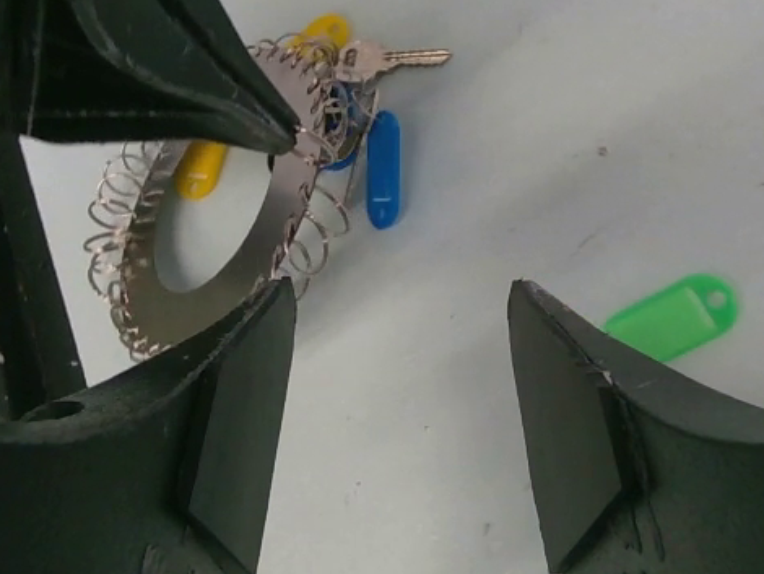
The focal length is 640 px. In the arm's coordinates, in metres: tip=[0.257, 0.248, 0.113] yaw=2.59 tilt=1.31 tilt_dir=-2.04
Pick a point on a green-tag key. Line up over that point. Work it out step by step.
Green-tag key: pixel (673, 317)
Going straight down, the gripper lands at: (486, 367)
Error right in the image ≈ 0.068 m
Error up in the image ≈ 0.012 m
Image right, in the arm's axes = (cos(yaw), sin(yaw)) = (cos(2.59), sin(2.59)) = (-0.852, 0.524)
Image up, in the arm's axes = (-sin(yaw), cos(yaw)) = (-0.524, -0.852)
Move = error right × image right + error up × image up = 0.068 × (-0.852, 0.524) + 0.012 × (-0.524, -0.852) = (-0.064, 0.025) m
New position = tip + move = (0.257, 0.248) + (-0.064, 0.025) = (0.193, 0.273) m
Distance to move = √((-0.064)² + 0.025²) = 0.069 m
Lined up to begin with (within 0.02 m)? 0.069 ≥ 0.02, so no
